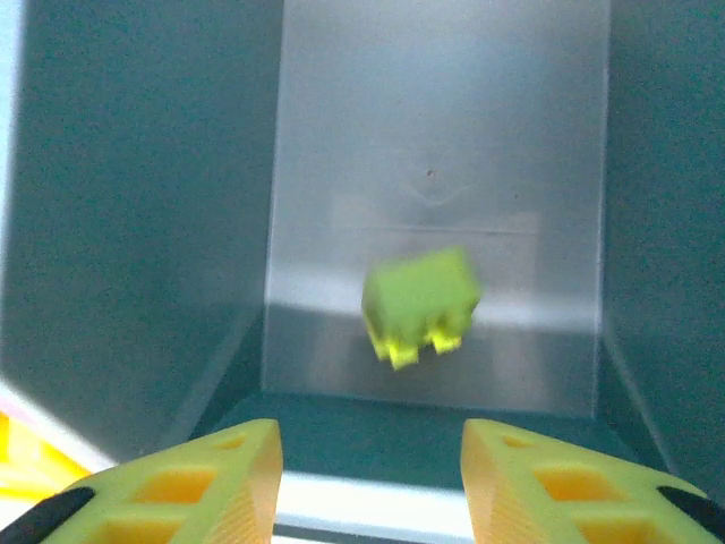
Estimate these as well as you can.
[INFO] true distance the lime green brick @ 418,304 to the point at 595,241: 73 millimeters
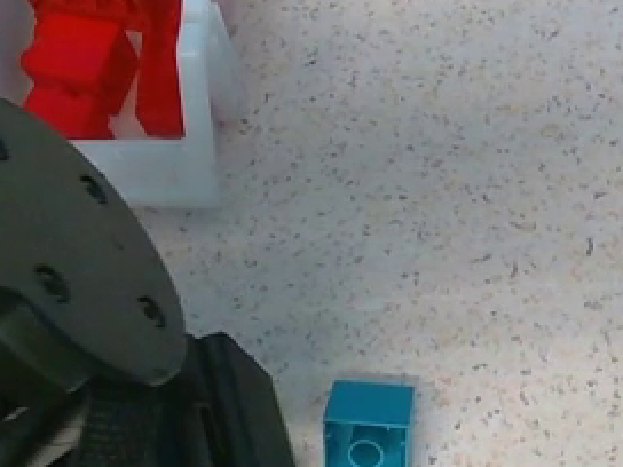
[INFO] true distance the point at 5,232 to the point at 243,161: 286 millimeters
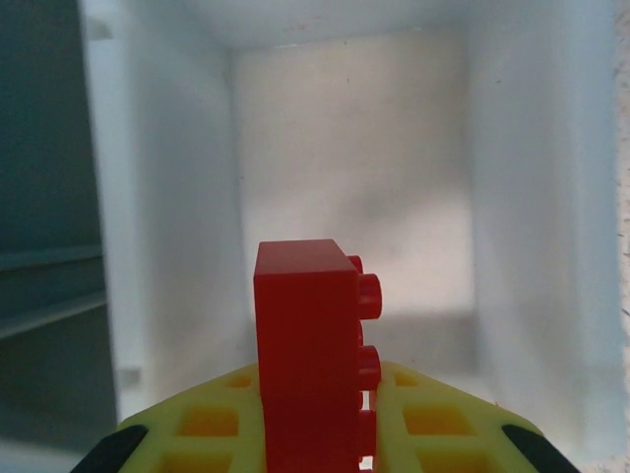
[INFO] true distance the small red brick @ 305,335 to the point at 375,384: 19 millimeters
